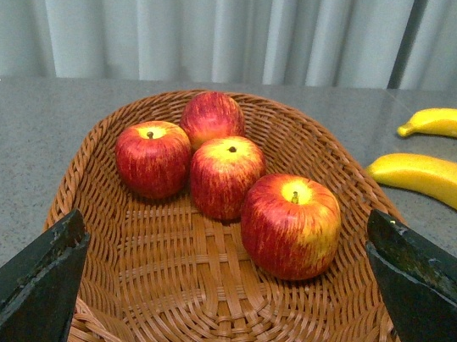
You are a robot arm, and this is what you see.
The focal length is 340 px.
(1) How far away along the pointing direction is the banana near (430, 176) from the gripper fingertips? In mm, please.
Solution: 203
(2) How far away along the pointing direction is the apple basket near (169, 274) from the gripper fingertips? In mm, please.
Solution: 91
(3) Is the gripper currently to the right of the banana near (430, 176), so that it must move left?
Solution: no
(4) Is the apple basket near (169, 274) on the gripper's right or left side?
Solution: left
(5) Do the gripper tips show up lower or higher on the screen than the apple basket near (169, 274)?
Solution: higher
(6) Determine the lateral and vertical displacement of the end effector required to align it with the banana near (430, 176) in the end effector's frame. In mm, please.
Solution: 238 to the right / 132 down
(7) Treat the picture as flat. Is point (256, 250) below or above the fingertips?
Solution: below
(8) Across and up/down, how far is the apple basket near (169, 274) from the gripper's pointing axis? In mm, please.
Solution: 23 to the left / 140 down
